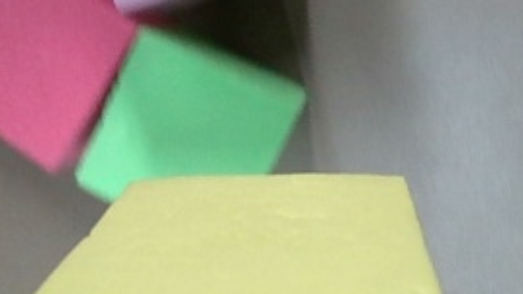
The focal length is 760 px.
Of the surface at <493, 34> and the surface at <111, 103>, the surface at <493, 34> is lower.
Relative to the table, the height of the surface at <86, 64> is 61 mm.
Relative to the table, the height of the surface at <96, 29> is 61 mm.
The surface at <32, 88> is 62 mm above the table.
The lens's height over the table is 309 mm.
